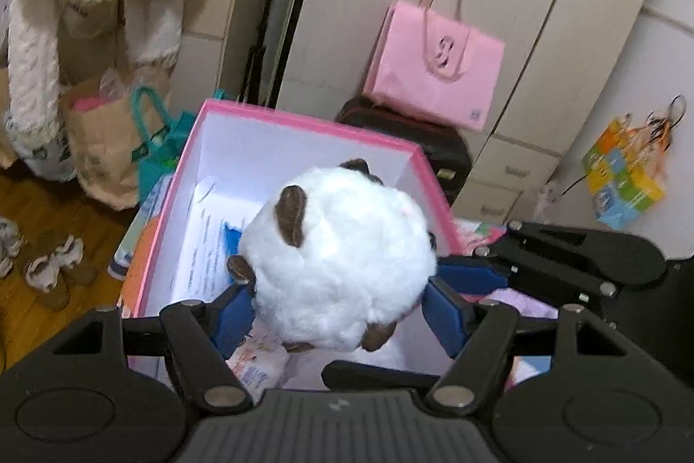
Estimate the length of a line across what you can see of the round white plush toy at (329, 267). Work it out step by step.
Physical size: about 7.0 cm
Edges: (274, 333), (396, 189)
Size in pixels = sqrt((396 - 274)^2 + (333 - 189)^2) = 189 px
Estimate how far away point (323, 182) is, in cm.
14.2
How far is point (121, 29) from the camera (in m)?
1.013
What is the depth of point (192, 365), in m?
0.068
